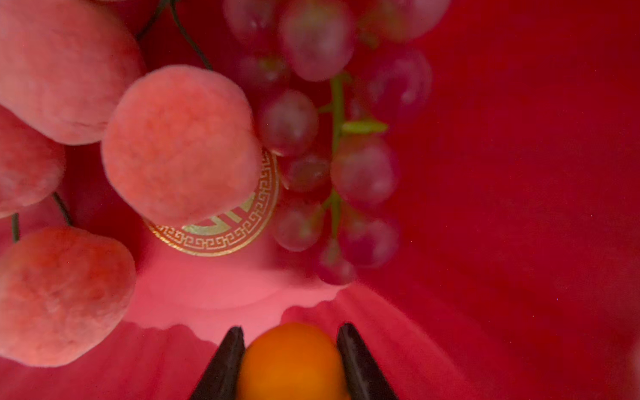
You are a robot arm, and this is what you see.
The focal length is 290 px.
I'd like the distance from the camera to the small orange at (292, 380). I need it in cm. Its depth is about 7 cm.
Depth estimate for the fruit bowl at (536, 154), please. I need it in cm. The depth is 8 cm.
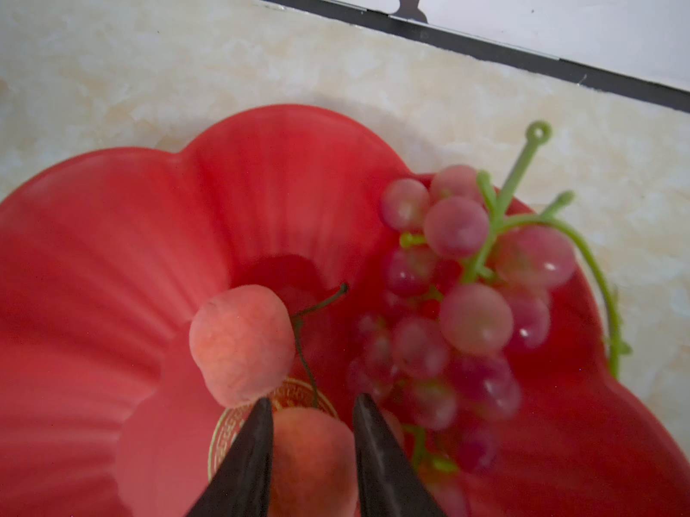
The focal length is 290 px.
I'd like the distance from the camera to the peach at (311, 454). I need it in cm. Its depth is about 9 cm.
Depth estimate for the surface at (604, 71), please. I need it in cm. The depth is 23 cm.
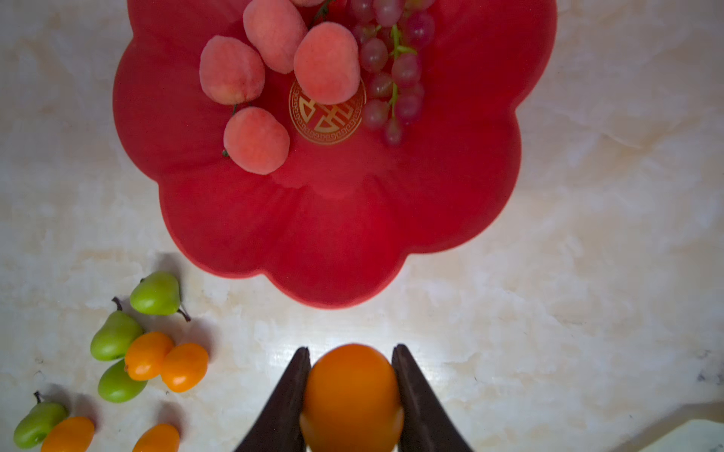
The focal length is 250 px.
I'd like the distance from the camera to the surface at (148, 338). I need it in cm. Its depth is about 20 cm.
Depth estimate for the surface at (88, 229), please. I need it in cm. The depth is 23 cm.
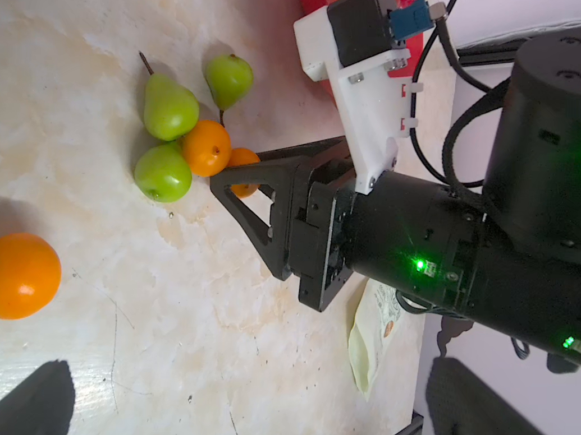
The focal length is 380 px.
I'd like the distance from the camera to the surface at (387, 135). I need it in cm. Its depth is about 20 cm.
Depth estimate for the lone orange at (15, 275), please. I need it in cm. The depth is 14 cm.
